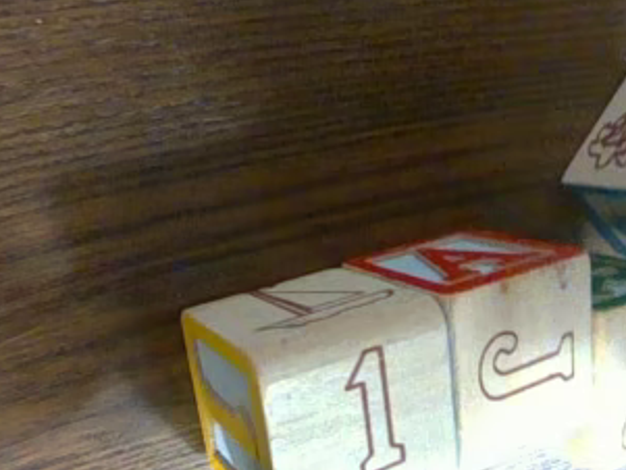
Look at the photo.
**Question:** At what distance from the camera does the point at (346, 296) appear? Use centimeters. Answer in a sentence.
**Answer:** It's 10.4 centimetres away.

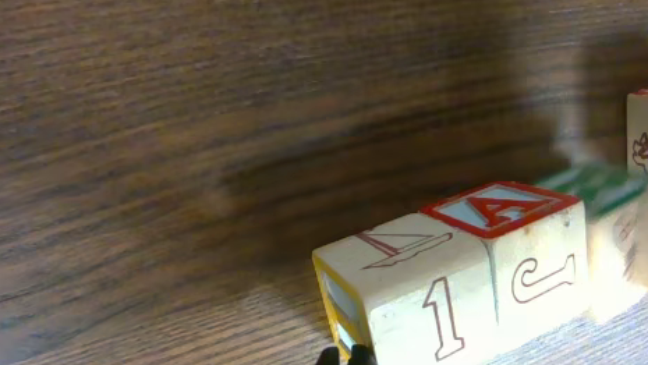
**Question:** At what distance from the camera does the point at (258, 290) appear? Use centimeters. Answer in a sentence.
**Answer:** It's 11.1 centimetres away.

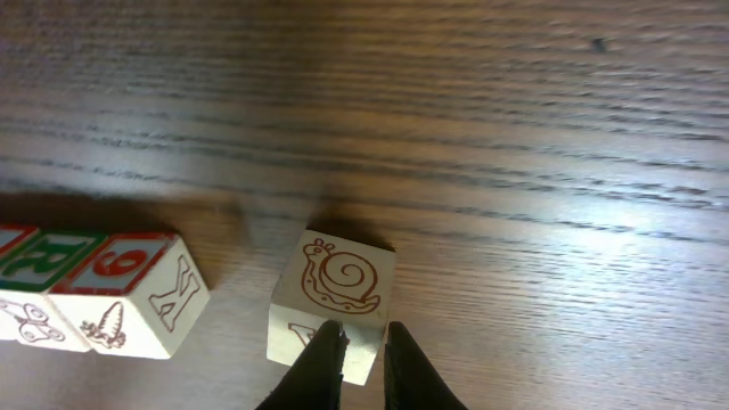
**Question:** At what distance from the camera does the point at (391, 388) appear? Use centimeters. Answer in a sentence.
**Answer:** It's 8.0 centimetres away.

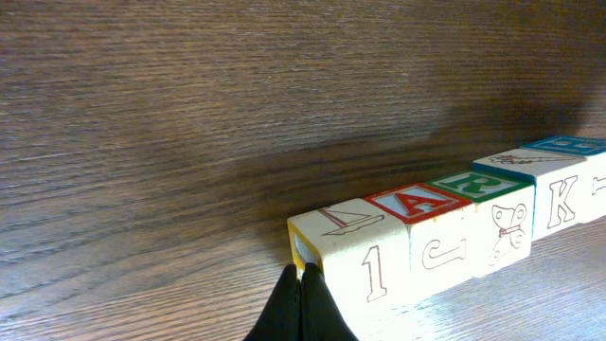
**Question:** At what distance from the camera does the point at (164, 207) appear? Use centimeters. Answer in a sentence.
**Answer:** It's 10.0 centimetres away.

